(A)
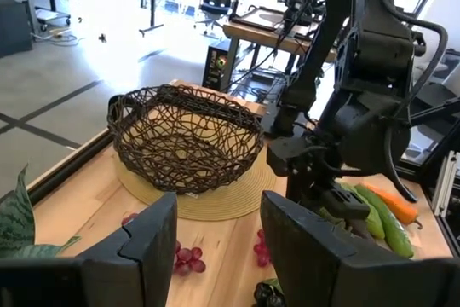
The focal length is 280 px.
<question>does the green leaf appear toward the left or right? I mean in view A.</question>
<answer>left</answer>
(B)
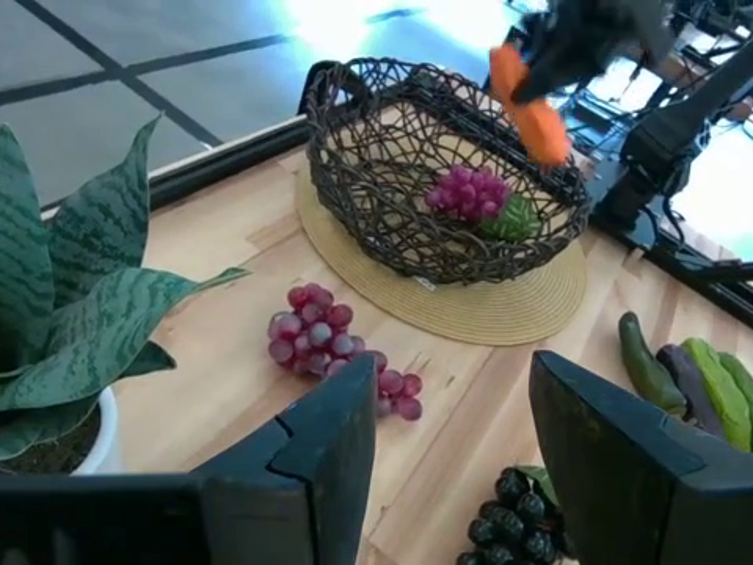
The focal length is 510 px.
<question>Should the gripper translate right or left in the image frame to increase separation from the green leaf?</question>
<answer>right</answer>
